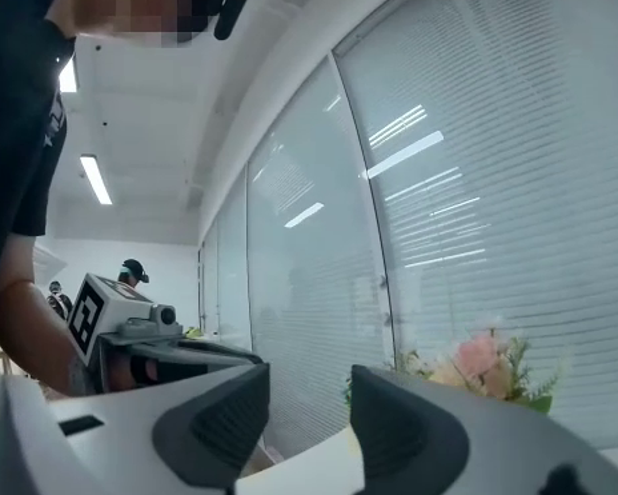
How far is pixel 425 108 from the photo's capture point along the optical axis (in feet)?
1.685

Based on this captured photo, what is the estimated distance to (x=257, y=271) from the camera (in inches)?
52.61

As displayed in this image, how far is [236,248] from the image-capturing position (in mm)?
1732

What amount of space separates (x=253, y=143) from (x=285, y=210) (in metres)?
0.957

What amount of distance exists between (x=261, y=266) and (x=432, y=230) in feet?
3.396

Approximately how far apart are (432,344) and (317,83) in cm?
131.0

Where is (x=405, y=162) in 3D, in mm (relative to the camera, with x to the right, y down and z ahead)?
(295, -266, 568)

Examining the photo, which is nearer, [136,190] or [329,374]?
[329,374]

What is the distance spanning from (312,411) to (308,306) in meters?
0.509

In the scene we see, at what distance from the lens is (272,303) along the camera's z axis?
1127mm

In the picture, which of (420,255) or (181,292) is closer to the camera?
(420,255)

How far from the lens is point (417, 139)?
537 millimetres

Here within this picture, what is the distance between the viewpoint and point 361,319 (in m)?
0.624

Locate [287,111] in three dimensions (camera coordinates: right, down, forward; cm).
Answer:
(-14.3, -91.3, 122.4)

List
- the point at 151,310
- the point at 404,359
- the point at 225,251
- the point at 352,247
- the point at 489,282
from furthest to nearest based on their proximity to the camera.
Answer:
the point at 225,251 > the point at 352,247 > the point at 404,359 > the point at 489,282 > the point at 151,310

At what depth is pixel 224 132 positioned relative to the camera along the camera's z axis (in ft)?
8.661

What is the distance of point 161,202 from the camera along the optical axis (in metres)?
3.697

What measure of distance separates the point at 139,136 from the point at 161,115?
0.566 m

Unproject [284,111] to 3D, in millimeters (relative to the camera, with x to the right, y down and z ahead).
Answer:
(-165, -940, 1259)

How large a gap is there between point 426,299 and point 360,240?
28.1cm

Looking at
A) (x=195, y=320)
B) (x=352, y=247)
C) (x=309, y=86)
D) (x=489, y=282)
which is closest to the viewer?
(x=489, y=282)

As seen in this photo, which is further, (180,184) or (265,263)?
(180,184)

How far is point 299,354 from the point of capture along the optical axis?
882 mm
